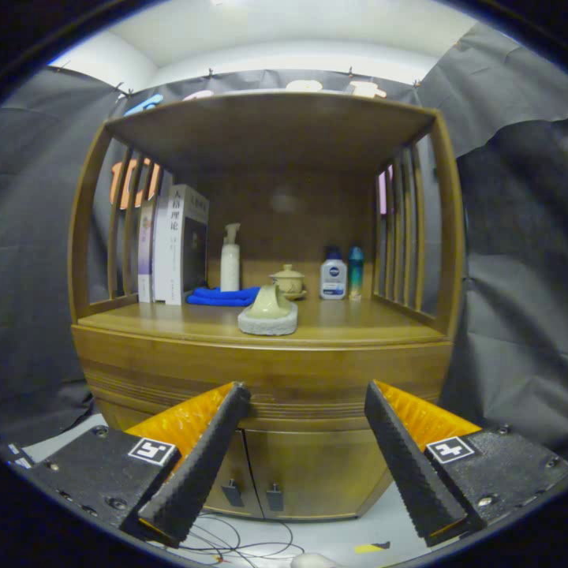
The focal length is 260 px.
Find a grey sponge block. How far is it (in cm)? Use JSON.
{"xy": [254, 326], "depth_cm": 29.7}
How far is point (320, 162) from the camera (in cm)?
53.4
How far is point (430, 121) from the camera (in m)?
0.283
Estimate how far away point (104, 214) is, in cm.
90.0
